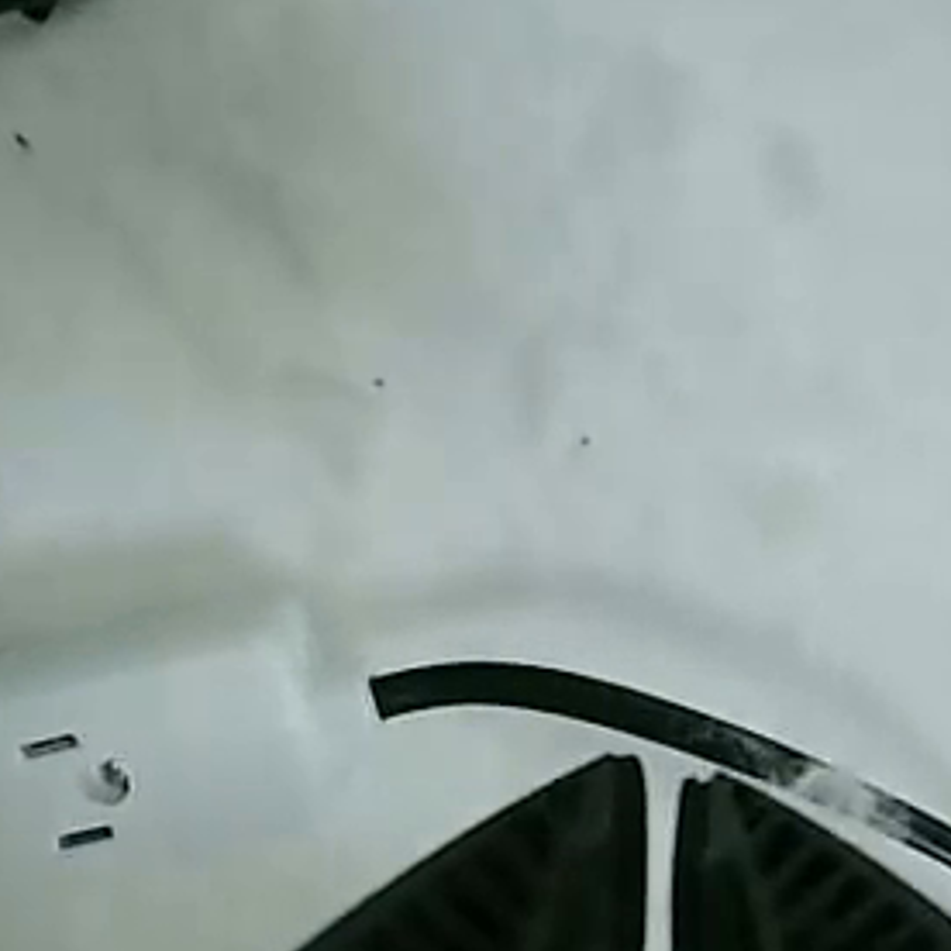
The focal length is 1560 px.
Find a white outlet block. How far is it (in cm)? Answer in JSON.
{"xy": [136, 752], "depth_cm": 20.6}
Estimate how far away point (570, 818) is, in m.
0.13
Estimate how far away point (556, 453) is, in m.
0.19
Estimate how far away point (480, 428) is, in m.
0.19
